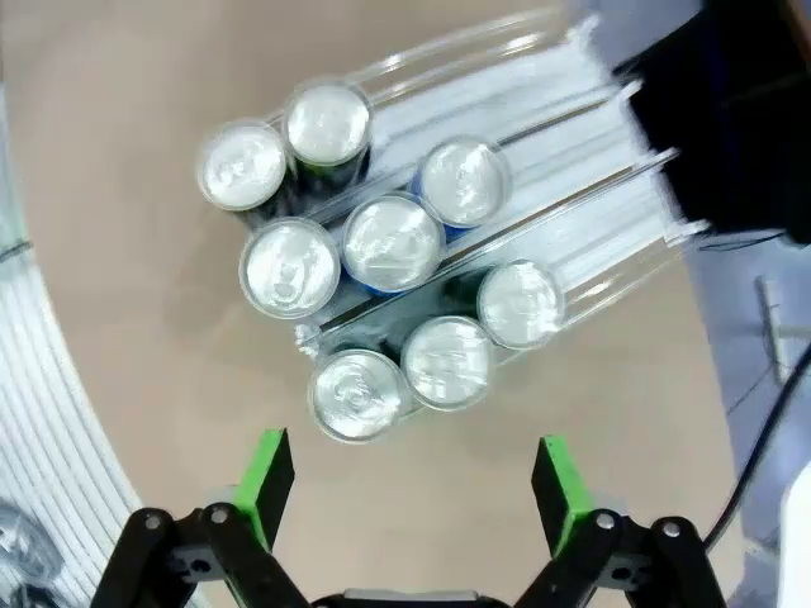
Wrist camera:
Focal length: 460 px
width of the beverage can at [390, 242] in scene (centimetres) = 5.6
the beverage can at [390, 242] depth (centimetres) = 23.4
